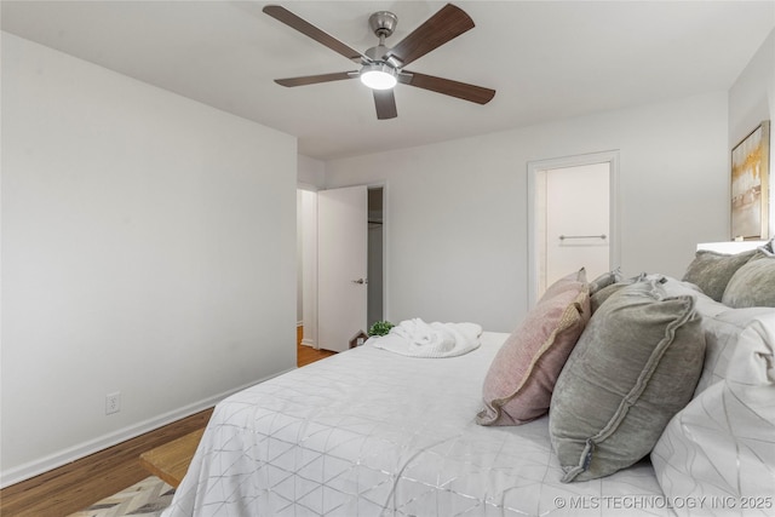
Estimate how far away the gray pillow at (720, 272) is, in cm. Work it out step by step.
Edges: (755, 249), (715, 300)
Physical size ~ 27.0 cm
Size in the image = sqrt((755 - 715)**2 + (300 - 249)**2) = 65 px
Focal length ~ 370 px
Depth = focal length * physical size / size in the image = 370 * 27.0 / 65 = 153.7 cm
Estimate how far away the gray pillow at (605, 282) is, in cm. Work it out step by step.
Edges: (590, 287), (621, 273)
Physical size ~ 15.8 cm
Size in the image = sqrt((621 - 590)**2 + (287 - 273)**2) = 34 px
Depth = focal length * physical size / size in the image = 370 * 15.8 / 34 = 171.9 cm
